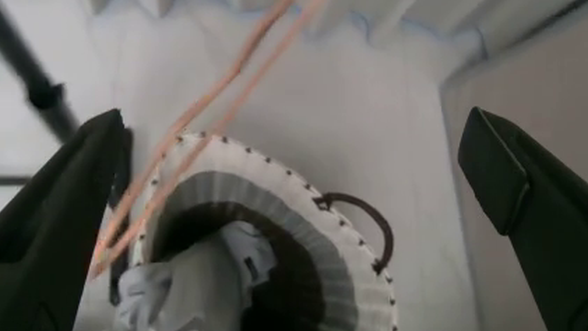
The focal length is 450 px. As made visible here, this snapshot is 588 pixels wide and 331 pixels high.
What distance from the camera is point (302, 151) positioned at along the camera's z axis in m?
1.201

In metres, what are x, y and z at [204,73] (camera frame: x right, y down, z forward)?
(-0.239, -0.245, 1.174)

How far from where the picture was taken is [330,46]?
1.288m

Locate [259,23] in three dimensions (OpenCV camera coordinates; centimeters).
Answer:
(-9.9, -39.8, 123.5)

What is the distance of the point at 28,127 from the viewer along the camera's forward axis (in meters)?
1.029

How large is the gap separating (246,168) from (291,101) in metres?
0.492

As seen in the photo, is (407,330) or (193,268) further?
(407,330)

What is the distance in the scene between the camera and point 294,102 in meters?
1.224

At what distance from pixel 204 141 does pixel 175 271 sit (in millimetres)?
198

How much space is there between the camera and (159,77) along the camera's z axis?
113.8 centimetres

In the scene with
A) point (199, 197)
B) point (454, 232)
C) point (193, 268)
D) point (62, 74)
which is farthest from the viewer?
point (454, 232)

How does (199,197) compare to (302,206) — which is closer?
(302,206)

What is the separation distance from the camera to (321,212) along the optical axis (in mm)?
744

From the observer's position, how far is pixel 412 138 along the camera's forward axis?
129.7cm

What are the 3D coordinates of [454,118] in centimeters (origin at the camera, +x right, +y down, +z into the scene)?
(44.9, -13.6, 130.7)

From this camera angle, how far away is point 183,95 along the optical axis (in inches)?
45.11

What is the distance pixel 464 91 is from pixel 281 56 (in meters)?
0.517

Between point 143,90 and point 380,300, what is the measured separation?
0.762m

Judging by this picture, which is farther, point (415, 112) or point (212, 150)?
point (415, 112)

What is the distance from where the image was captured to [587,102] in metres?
0.959

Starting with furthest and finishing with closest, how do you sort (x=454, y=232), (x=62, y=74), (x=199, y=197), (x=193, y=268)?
(x=454, y=232)
(x=62, y=74)
(x=199, y=197)
(x=193, y=268)

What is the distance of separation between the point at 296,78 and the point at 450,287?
678mm

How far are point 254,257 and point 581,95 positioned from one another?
77.8 cm
